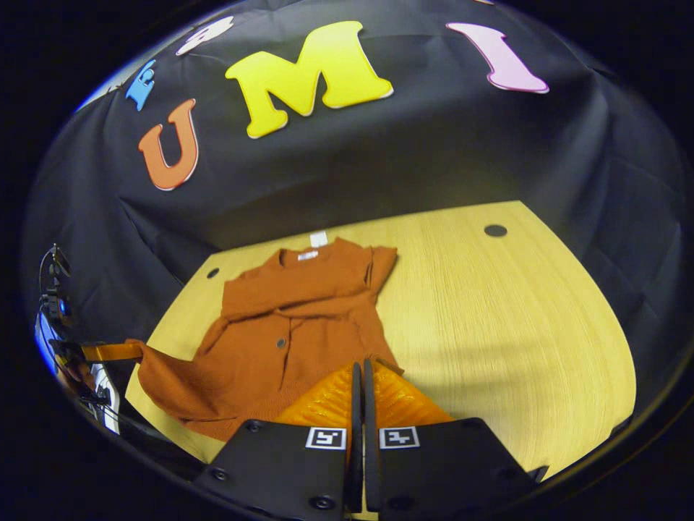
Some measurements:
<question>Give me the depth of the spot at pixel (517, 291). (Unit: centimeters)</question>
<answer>29.8 centimeters</answer>
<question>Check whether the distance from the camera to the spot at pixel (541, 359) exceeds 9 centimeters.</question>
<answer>yes</answer>
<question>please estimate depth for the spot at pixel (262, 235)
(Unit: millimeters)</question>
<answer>716 millimeters</answer>
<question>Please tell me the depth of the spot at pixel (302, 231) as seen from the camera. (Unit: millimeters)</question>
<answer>696 millimeters</answer>
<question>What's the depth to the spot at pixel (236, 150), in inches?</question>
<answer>19.5 inches</answer>
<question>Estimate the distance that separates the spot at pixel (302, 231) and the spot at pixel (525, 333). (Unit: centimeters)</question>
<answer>63.6 centimeters</answer>
